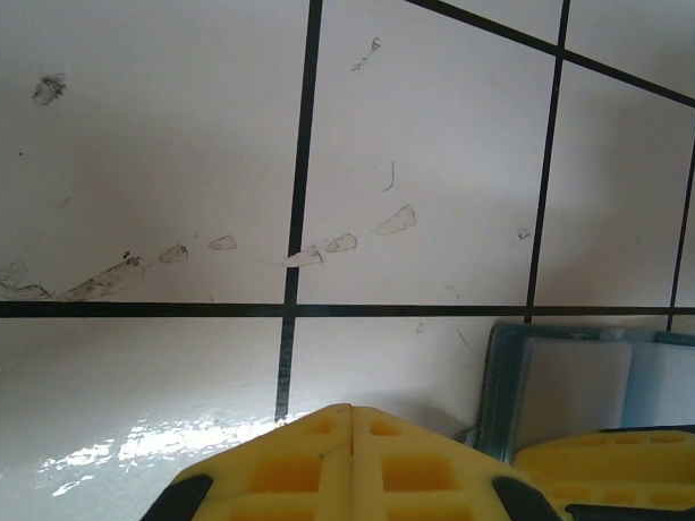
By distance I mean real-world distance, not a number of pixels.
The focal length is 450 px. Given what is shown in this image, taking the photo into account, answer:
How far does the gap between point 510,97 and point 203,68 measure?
0.107 meters

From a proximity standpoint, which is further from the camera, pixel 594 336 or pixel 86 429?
pixel 594 336

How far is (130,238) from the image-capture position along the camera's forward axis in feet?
0.368

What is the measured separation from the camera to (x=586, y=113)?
0.181m

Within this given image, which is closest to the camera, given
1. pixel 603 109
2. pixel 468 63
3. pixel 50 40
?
pixel 50 40

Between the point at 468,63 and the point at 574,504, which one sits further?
the point at 468,63

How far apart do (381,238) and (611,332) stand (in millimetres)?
127

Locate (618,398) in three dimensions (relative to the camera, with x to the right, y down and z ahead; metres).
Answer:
(0.122, 0.062, 0.200)

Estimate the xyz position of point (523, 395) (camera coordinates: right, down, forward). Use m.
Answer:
(0.067, 0.052, 0.170)

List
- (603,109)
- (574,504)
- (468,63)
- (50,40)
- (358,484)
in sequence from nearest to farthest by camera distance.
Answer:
(358,484), (50,40), (574,504), (468,63), (603,109)

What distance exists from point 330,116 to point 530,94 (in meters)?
0.082

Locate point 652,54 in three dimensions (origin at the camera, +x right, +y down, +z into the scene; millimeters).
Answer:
(133, -90, 195)

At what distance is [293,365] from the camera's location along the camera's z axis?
0.135 m

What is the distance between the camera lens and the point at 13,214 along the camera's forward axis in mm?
101

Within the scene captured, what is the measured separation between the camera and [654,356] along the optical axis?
8.38 inches

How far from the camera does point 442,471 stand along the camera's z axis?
6.9 cm

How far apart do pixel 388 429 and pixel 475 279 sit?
0.314 feet

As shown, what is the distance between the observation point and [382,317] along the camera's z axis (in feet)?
0.484

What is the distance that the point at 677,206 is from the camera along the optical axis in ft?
0.705

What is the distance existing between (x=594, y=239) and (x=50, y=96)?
197 mm

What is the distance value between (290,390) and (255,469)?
0.068 metres

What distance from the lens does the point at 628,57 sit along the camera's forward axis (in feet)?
0.619
